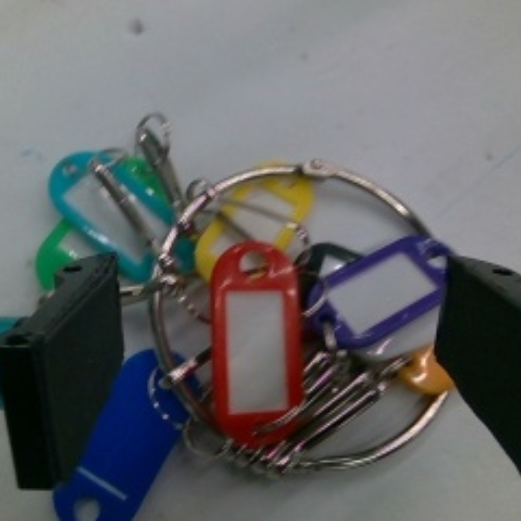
The span of the red tag at [259, 370] from edge to edge is 21 millimeters.
The estimate for the length of the red tag at [259, 370] is 49 millimeters.
